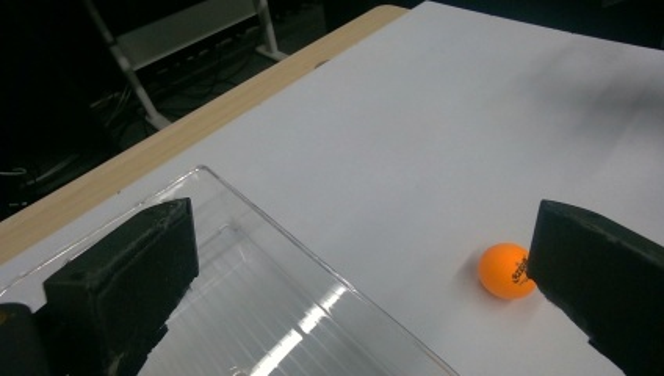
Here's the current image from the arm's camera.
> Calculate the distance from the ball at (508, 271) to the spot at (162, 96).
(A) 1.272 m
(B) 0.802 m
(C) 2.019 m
C
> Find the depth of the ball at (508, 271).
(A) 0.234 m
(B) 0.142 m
A
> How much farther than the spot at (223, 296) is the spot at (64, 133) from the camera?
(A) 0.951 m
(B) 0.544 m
A
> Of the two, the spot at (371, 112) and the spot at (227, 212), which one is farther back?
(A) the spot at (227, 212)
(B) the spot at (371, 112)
B
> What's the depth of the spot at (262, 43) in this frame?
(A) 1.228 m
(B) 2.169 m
B
